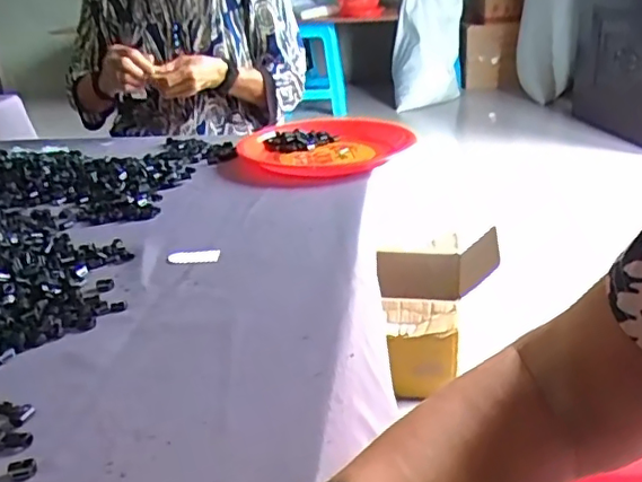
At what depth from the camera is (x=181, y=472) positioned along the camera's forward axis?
38.9cm

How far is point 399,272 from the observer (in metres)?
1.107

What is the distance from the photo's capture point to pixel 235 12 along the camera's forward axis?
1.323 metres

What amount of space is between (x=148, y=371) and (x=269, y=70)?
0.938 m

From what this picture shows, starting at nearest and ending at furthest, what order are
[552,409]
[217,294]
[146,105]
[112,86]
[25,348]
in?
1. [552,409]
2. [25,348]
3. [217,294]
4. [112,86]
5. [146,105]

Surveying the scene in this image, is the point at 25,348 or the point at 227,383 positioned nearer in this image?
the point at 227,383

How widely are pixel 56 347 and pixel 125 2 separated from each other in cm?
85.9

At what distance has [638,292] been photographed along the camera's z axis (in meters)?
0.292

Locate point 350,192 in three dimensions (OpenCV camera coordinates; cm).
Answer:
(3.9, -6.4, 84.2)

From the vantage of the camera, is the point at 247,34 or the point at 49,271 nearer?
the point at 49,271

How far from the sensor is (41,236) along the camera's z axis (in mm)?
684

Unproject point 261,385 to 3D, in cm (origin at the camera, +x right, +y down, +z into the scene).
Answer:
(-4.2, 10.3, 46.0)

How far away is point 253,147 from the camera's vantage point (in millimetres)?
984

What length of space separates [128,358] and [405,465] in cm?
26.6

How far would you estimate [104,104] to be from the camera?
119.8 cm

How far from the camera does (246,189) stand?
2.784 feet

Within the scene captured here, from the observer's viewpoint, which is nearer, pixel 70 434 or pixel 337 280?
pixel 70 434

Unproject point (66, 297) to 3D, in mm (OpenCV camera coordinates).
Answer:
(-226, 50, 578)

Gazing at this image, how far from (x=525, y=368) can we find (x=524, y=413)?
0.026 meters

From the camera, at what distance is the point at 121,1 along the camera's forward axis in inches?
47.11

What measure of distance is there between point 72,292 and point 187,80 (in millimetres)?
607

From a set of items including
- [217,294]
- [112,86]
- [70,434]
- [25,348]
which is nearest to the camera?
[70,434]

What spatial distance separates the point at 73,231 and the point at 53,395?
1.014 ft
